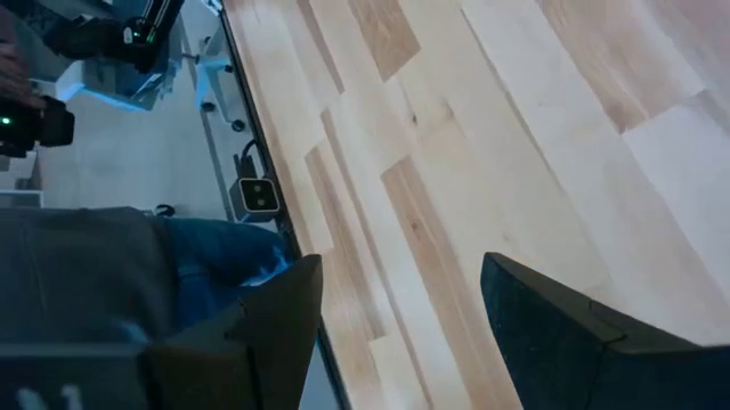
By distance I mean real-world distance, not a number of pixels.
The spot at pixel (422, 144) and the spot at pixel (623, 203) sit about 15.4 centimeters from each other.
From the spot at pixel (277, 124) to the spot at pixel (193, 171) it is 229.9 centimeters.
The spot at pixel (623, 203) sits 22.4 centimeters from the camera.
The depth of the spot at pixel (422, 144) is 31.8 centimeters.
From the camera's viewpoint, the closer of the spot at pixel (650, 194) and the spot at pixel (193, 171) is the spot at pixel (650, 194).
